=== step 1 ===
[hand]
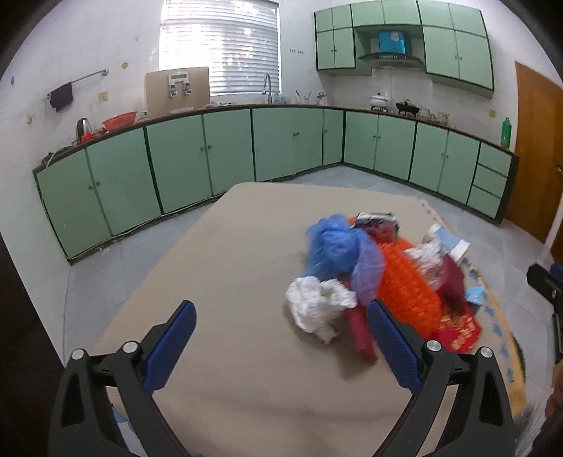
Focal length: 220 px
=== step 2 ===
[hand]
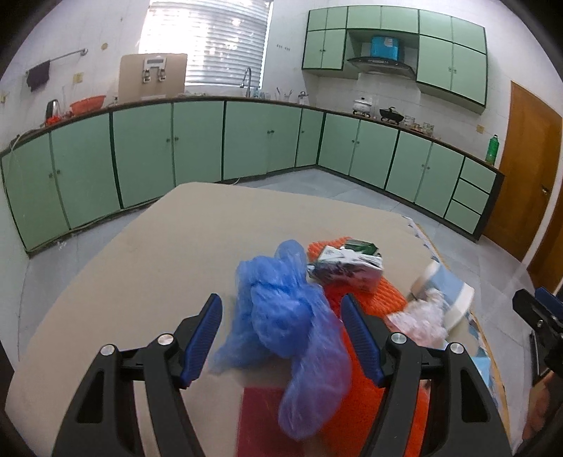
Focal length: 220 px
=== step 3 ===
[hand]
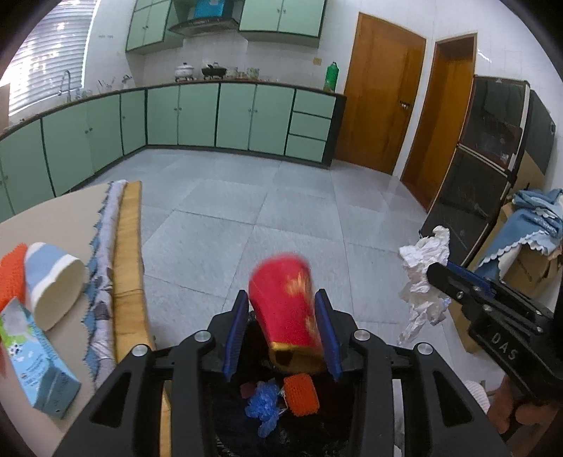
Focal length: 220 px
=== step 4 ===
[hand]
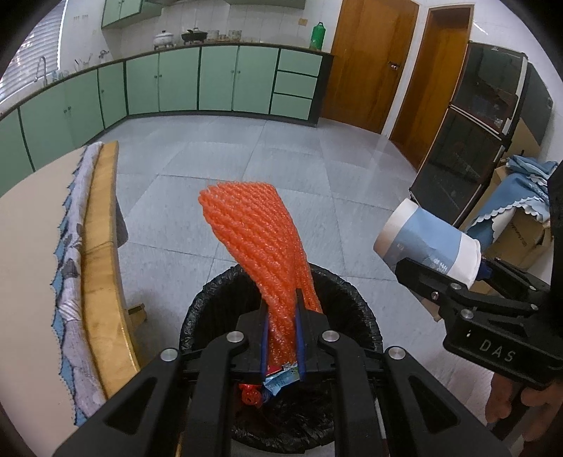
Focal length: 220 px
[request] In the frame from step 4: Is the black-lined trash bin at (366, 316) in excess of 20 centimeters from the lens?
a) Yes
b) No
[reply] a)
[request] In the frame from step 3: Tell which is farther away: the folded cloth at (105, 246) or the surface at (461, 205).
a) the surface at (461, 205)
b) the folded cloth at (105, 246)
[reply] a)
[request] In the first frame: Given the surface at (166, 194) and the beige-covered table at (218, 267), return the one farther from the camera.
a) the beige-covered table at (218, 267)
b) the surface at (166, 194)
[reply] b)
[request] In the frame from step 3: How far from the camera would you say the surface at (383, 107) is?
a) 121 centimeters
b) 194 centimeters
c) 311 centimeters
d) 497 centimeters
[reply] b)
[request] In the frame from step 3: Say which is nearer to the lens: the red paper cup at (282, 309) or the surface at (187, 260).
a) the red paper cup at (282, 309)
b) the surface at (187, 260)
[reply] a)
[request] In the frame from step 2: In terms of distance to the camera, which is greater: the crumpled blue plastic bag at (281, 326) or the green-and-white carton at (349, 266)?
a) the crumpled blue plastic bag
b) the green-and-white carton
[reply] b)
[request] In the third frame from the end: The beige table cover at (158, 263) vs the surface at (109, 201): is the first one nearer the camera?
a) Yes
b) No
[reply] a)
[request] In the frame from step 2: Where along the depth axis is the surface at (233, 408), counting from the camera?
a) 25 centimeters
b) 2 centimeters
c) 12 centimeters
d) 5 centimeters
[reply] c)
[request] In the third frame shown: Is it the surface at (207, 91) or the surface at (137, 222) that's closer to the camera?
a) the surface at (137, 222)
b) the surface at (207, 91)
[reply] a)
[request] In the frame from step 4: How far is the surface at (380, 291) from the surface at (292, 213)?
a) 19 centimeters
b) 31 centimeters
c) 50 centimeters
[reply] c)
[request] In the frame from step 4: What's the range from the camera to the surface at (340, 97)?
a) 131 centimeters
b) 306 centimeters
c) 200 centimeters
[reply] c)
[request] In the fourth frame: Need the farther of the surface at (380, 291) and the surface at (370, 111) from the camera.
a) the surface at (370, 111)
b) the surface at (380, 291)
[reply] a)
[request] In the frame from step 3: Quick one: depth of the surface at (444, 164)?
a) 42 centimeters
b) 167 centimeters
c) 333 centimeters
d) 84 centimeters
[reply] b)
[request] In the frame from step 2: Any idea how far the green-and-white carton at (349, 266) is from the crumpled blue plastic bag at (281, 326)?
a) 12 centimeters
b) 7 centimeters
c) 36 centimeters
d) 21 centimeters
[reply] b)
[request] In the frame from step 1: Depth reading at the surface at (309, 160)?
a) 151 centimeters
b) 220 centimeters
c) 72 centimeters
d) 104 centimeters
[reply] b)
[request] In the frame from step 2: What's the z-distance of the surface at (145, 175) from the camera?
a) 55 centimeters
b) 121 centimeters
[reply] b)
